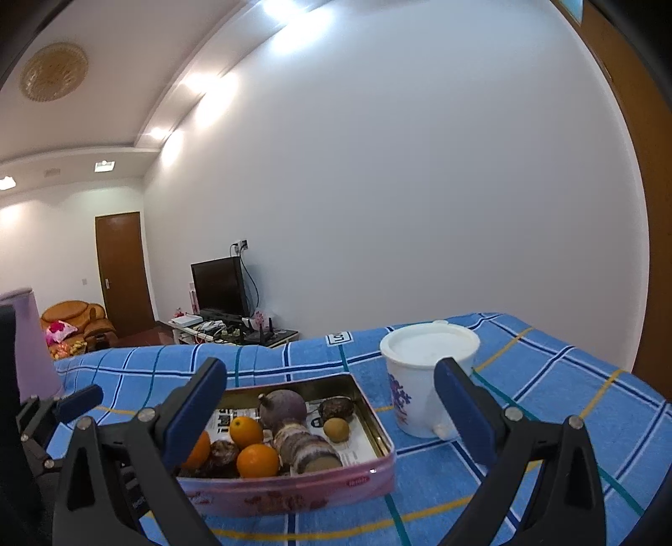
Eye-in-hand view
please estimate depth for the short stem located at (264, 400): 0.8 ft
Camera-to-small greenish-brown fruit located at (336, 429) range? 0.8 ft
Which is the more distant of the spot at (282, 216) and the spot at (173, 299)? the spot at (173, 299)
